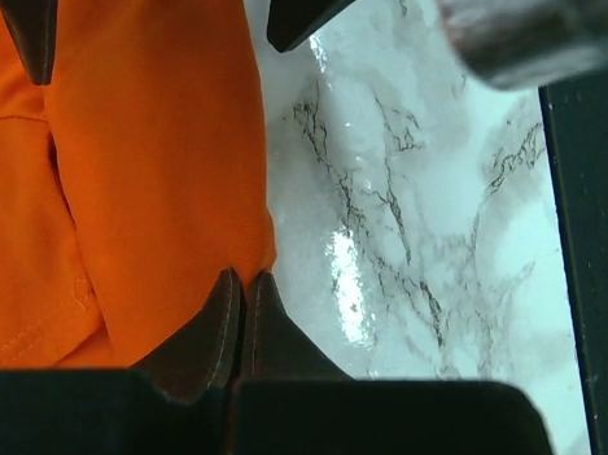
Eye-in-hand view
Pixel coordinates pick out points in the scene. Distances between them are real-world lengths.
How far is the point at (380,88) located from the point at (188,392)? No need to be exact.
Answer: 19 cm or so.
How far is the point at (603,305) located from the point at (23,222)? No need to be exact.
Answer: 26 cm or so.
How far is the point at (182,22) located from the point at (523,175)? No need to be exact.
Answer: 17 cm or so.
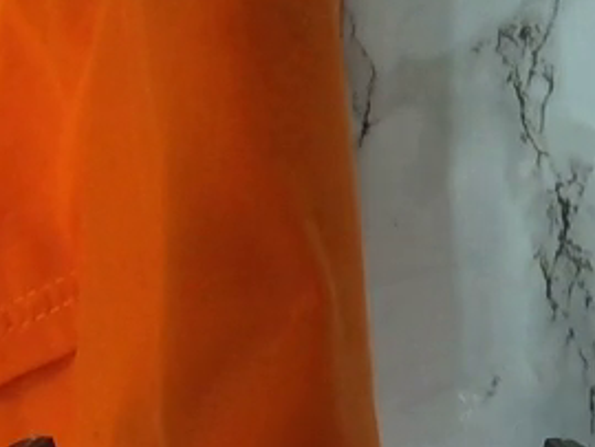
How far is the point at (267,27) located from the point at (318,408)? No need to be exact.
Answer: 6 cm or so.
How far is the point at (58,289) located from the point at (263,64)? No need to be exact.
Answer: 10 cm or so.
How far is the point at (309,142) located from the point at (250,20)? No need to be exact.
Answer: 2 cm or so.
